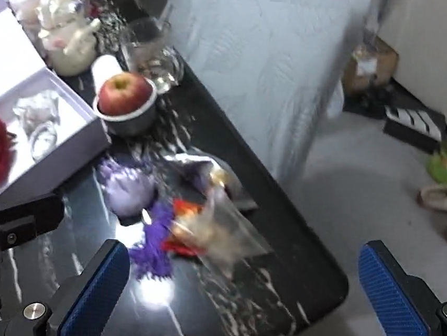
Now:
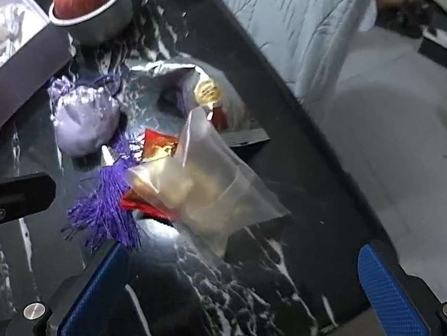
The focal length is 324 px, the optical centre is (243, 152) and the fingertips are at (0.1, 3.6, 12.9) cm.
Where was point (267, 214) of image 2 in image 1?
[258, 251]
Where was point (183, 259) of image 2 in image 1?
[203, 282]
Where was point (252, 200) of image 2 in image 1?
[249, 242]
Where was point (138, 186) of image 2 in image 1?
[178, 232]
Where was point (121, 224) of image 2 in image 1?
[161, 261]
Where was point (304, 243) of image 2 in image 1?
[283, 270]
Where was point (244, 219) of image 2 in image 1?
[244, 254]
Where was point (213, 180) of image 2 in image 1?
[225, 229]
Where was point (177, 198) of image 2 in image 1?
[203, 240]
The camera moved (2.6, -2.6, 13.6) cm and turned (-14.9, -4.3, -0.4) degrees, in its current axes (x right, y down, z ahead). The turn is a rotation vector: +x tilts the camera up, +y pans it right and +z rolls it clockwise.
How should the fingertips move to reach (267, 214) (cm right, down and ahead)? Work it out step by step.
Same point in image 1: (258, 251)
Lens distortion: too large to triangulate
Estimated depth ≈ 21.0 cm
Right of the camera = (x - centre x) * depth / focal length = (267 - 243) * 21.0 / 324 = 1.6 cm
Down from the camera = (y - centre y) * depth / focal length = (214 - 152) * 21.0 / 324 = 4.0 cm
From the fingertips = (right, down, depth) - fingertips = (1.6, 4.0, 21.0) - (0.1, 3.6, 12.9) = (1.5, 0.4, 8.1) cm
Would closing now pinch that exact spot? no
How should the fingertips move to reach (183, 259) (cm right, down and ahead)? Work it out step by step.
Same point in image 1: (203, 282)
Lens distortion: too large to triangulate
Estimated depth ≈ 22.6 cm
Right of the camera ≈ -4.5 cm
Down from the camera ≈ 7.9 cm
From the fingertips = (right, down, depth) - fingertips = (-4.5, 7.9, 22.6) - (0.1, 3.6, 12.9) = (-4.6, 4.3, 9.7) cm
Would closing now pinch that exact spot? no
